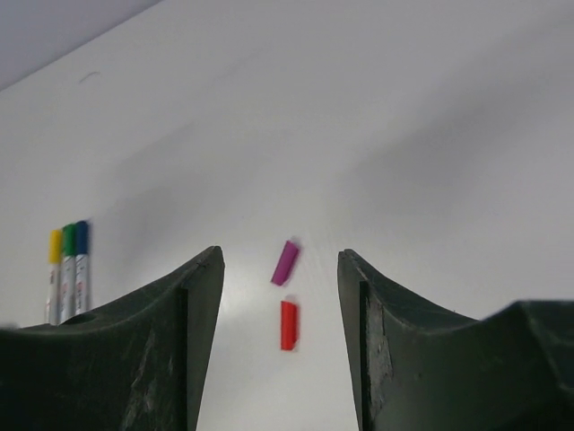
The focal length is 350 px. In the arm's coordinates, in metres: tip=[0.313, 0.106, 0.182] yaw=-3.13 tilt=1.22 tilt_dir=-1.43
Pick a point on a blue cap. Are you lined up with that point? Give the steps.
Blue cap: pixel (82, 228)
Going straight down, the gripper lands at: (355, 292)
Offset right in the image ~ -0.313 m
Offset up in the image ~ 0.079 m
Image right, in the arm's axes = (cos(yaw), sin(yaw)) = (cos(-3.13), sin(-3.13)) = (-1.000, -0.012)
Image up, in the arm's axes = (-sin(yaw), cos(yaw)) = (0.012, -1.000)
Move = offset right * image right + offset up * image up = -0.313 * (-1.000, -0.012) + 0.079 * (0.012, -1.000) = (0.314, -0.075) m
New position = tip + move = (0.313, 0.106) + (0.314, -0.075) = (0.627, 0.031) m
Distance to move = sqrt(0.314**2 + (-0.075)**2) = 0.323 m
Lined up (within 0.02 m)? 0.323 >= 0.02, so no
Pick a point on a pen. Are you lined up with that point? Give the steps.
Pen: pixel (55, 255)
Going straight down, the gripper lands at: (355, 292)
Offset right in the image ~ -0.346 m
Offset up in the image ~ 0.048 m
Image right, in the arm's axes = (cos(yaw), sin(yaw)) = (cos(-3.13), sin(-3.13)) = (-1.000, -0.012)
Image up, in the arm's axes = (-sin(yaw), cos(yaw)) = (0.012, -1.000)
Move = offset right * image right + offset up * image up = -0.346 * (-1.000, -0.012) + 0.048 * (0.012, -1.000) = (0.347, -0.044) m
New position = tip + move = (0.313, 0.106) + (0.347, -0.044) = (0.660, 0.062) m
Distance to move = sqrt(0.347**2 + (-0.044)**2) = 0.350 m
Lined up (within 0.02 m)? 0.350 >= 0.02, so no
